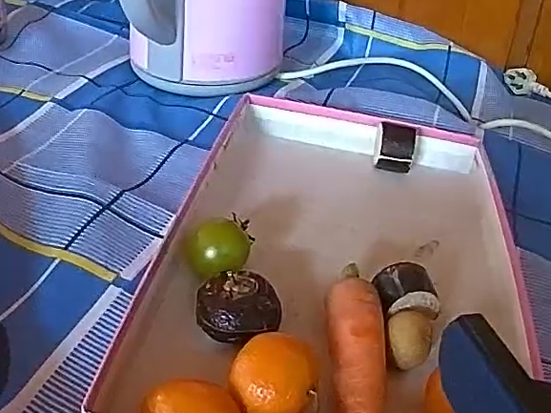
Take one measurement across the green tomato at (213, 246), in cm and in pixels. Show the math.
Physical span ≈ 3.3 cm
Opposite edges: (187, 254), (250, 237)
Span in pixels = sqrt((250 - 187)^2 + (254 - 237)^2) = 65 px
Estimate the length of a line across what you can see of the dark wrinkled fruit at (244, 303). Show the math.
Physical span ≈ 3.9 cm
Opposite edges: (197, 322), (275, 291)
Span in pixels = sqrt((275 - 197)^2 + (322 - 291)^2) = 84 px
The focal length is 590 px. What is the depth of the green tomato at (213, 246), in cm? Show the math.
Depth = focal length * physical span / span in pixels = 590 * 3.3 / 65 = 30.0 cm
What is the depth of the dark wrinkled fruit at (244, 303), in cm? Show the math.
Depth = focal length * physical span / span in pixels = 590 * 3.9 / 84 = 27.4 cm
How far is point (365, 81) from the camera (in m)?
0.541
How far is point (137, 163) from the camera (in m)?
0.400
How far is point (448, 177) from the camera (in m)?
0.411
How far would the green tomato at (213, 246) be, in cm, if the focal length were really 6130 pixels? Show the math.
Depth = focal length * physical span / span in pixels = 6130 * 3.3 / 65 = 311.2 cm
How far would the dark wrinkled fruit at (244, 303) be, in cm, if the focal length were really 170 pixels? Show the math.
Depth = focal length * physical span / span in pixels = 170 * 3.9 / 84 = 7.9 cm
